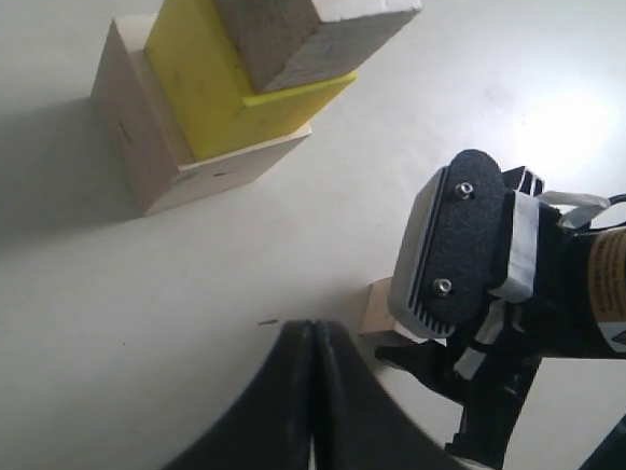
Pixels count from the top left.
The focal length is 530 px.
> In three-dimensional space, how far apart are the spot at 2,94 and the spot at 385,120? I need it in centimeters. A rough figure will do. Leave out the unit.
27
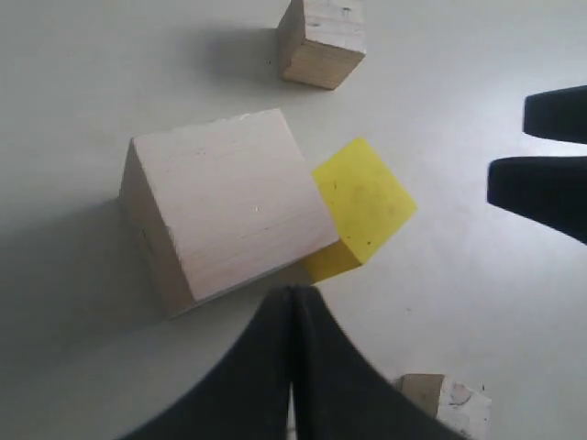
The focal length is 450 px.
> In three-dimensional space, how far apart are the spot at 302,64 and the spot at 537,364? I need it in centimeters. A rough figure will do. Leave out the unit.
30
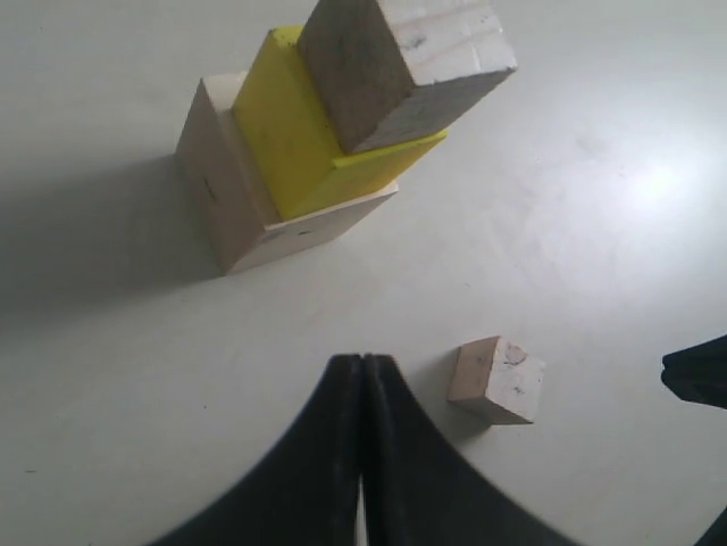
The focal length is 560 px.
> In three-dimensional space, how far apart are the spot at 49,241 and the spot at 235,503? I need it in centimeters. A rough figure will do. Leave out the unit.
26
